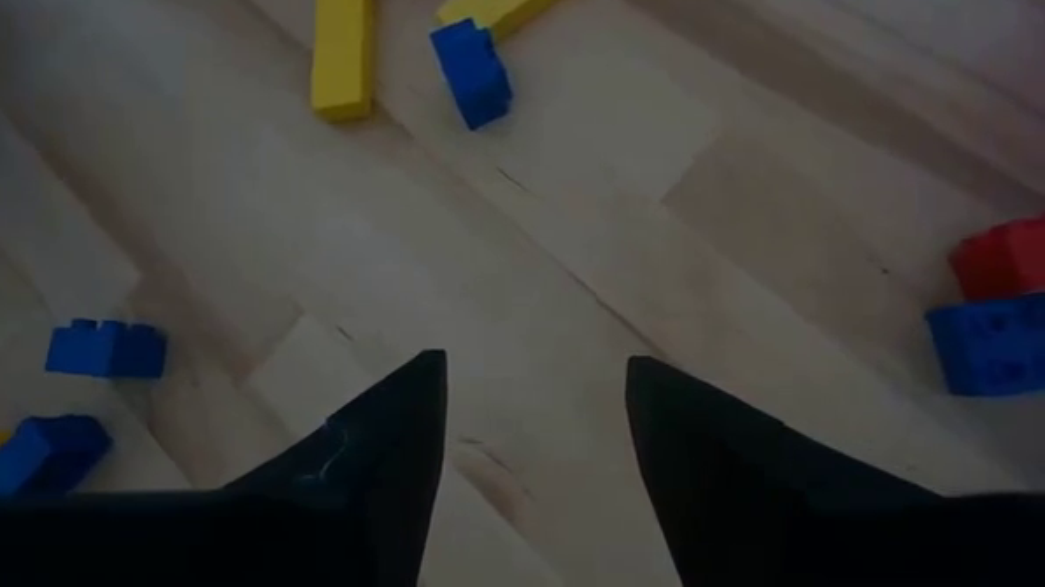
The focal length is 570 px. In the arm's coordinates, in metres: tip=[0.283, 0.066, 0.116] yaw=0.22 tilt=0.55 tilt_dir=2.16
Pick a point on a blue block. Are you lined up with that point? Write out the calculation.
Blue block: pixel (41, 463)
Where the gripper would land: (585, 366)
Error right in the picture ≈ -0.224 m
Error up in the picture ≈ -0.040 m
Picture right, in the arm's axes = (cos(yaw), sin(yaw)) = (cos(0.22), sin(0.22)) = (0.976, 0.218)
Picture up, in the arm's axes = (-sin(yaw), cos(yaw)) = (-0.218, 0.976)
Move = error right × picture right + error up × picture up = -0.224 × (0.976, 0.218) + (-0.040) × (-0.218, 0.976) = (-0.210, -0.088) m
Target = tip + move = (0.283, 0.066) + (-0.210, -0.088) = (0.073, -0.022) m
Length of the move = √((-0.210)² + (-0.088)²) = 0.228 m
Lined up (within 0.02 m)? 0.228 ≥ 0.02, so no
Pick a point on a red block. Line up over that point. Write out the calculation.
Red block: pixel (996, 260)
Where the gripper would land: (585, 366)
Error right in the picture ≈ 0.141 m
Error up in the picture ≈ 0.036 m
Picture right, in the arm's axes = (cos(yaw), sin(yaw)) = (cos(0.22), sin(0.22)) = (0.976, 0.218)
Picture up, in the arm's axes = (-sin(yaw), cos(yaw)) = (-0.218, 0.976)
Move = error right × picture right + error up × picture up = 0.141 × (0.976, 0.218) + 0.036 × (-0.218, 0.976) = (0.130, 0.066) m
Target = tip + move = (0.283, 0.066) + (0.130, 0.066) = (0.413, 0.132) m
Length of the move = √(0.130² + 0.066²) = 0.146 m
Lined up to begin with (within 0.02 m)? 0.146 ≥ 0.02, so no
